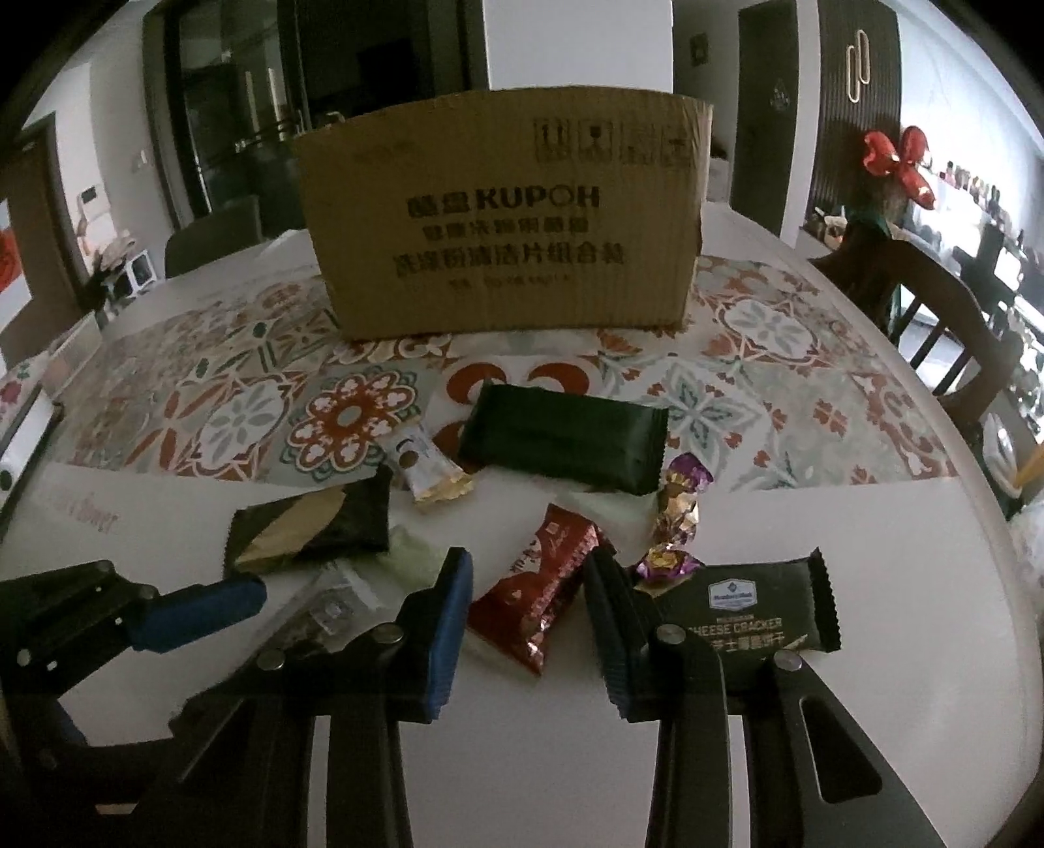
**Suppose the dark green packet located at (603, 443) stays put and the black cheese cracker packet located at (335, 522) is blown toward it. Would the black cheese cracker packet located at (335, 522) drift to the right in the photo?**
yes

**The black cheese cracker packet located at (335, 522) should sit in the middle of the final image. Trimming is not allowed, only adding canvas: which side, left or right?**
left

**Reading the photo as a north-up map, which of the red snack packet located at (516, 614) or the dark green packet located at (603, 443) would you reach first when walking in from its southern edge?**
the red snack packet

